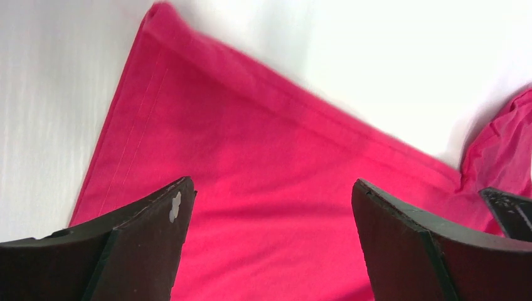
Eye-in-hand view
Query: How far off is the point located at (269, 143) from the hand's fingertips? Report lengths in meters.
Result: 0.075 m
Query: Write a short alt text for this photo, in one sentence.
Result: Dark gripper fingers hover near a piece of crimson-pink cloth on a pale surface.
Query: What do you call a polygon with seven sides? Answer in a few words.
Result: A heptagon
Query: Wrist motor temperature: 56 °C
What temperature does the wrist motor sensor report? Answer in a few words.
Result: 56 °C
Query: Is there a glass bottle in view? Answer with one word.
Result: No
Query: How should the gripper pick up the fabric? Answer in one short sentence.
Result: Pinch a raised fold or edge gently and lift it slowly so it doesn't slip.
